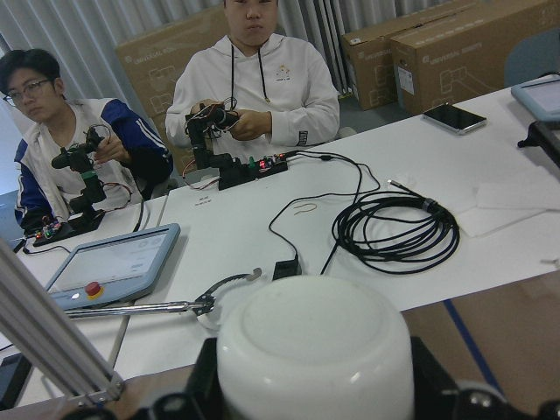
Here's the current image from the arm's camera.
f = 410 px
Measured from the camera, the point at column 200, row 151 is 1.100 metres away.
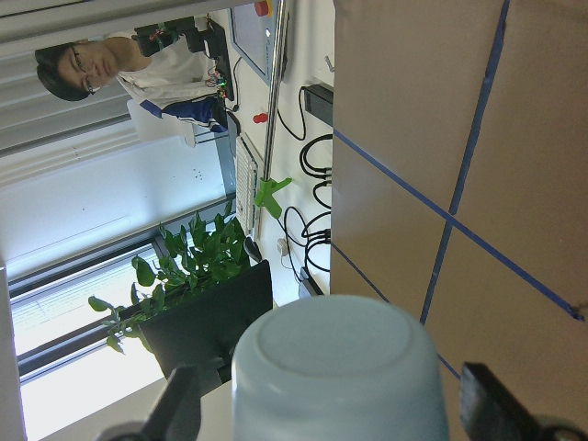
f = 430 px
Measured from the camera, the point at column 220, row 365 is 1.146 metres away.
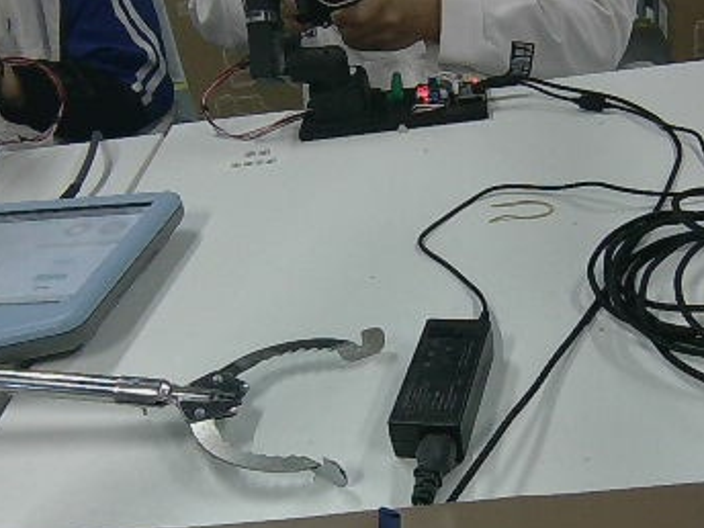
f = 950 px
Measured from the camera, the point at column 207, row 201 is 0.925 metres away.
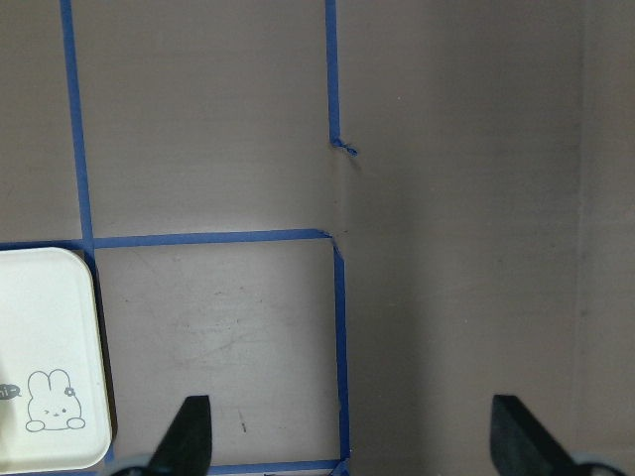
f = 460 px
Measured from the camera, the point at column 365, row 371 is 0.465 metres away.
